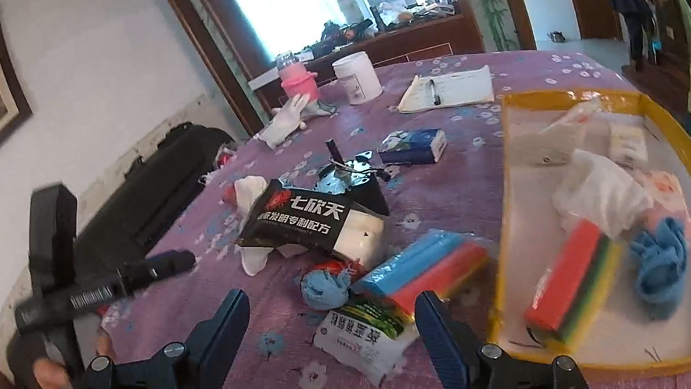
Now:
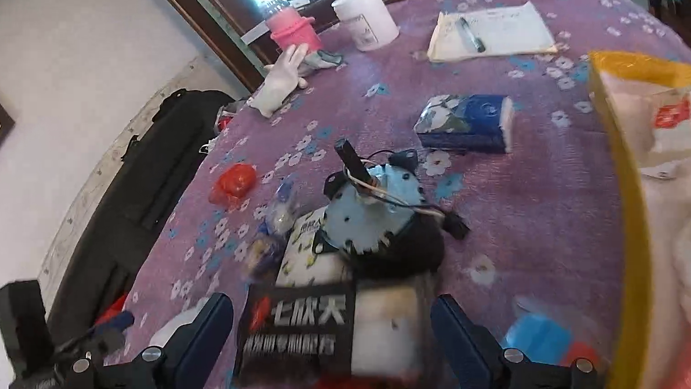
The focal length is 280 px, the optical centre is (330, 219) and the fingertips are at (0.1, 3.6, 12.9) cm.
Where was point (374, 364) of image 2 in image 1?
[348, 251]
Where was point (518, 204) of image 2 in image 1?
[438, 187]
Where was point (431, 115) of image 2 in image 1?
[388, 141]
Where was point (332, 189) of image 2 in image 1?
[322, 173]
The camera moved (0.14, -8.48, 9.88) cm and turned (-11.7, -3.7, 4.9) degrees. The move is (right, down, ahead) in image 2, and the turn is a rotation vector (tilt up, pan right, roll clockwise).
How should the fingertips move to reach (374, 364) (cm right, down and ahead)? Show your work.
Same point in image 1: (348, 251)
Lens distortion: too large to triangulate
Depth ≈ 11.1 cm
Right of the camera ≈ 1.9 cm
Down from the camera ≈ 6.4 cm
Offset = (right, down, depth) − fingertips = (1.9, 6.4, 11.1) − (0.1, 3.6, 12.9) = (1.8, 2.8, -1.8) cm
Between the fingers? no
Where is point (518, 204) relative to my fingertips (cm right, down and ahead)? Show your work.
Same point in image 1: (438, 187)
Lens distortion: large, but it mostly cancels out here
Corrected for the turn = (438, 187) rotated by (11.7, 3.7, -4.9) degrees = (459, 114)
Shift in y = 114 − 204 = -90 px
Pixels from centre = 114 − 219 = -105 px
Depth = (focal length × move down − pixels from centre × move ahead) ÷ shift = (280 × (-8.48) − (-105) × 9.88) ÷ (-90) = (-2374.4 − (-1037.4)) ÷ (-90) = -1337 ÷ (-90) = 14.9 cm
Right of the camera ≈ 12.0 cm
Down from the camera ≈ -1.0 cm
Offset = (right, down, depth) − fingertips = (12.0, -1.0, 14.9) − (0.1, 3.6, 12.9) = (11.9, -4.6, 2.0) cm
Between the fingers? no
